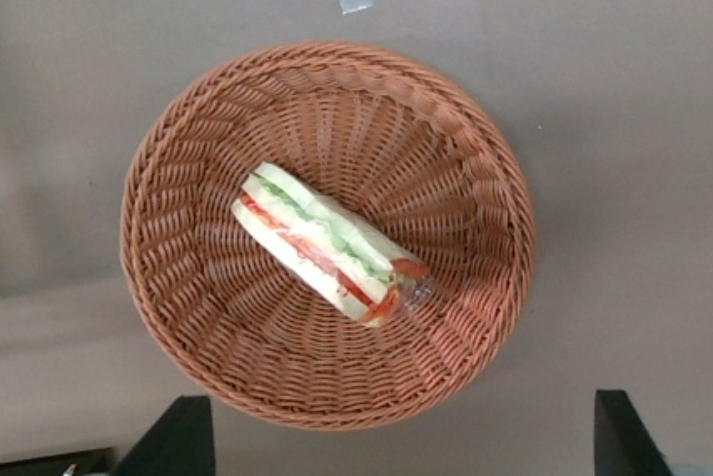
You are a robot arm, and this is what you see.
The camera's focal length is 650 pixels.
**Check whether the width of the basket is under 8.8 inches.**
no

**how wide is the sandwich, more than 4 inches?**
no

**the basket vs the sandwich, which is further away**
the basket

